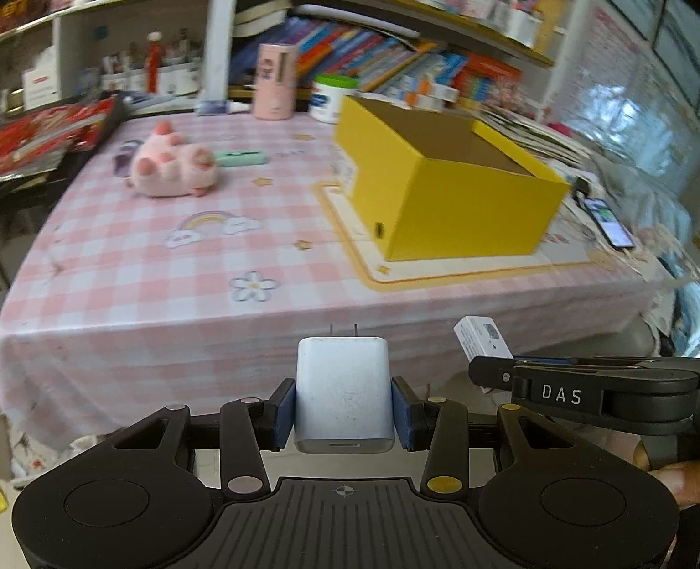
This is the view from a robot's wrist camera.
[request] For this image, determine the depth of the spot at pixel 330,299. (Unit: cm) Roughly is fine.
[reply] The spot at pixel 330,299 sits about 30 cm away.
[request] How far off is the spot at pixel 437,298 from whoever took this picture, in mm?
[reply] About 336 mm.
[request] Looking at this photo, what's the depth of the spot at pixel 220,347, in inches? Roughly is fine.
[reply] 11 in, roughly.
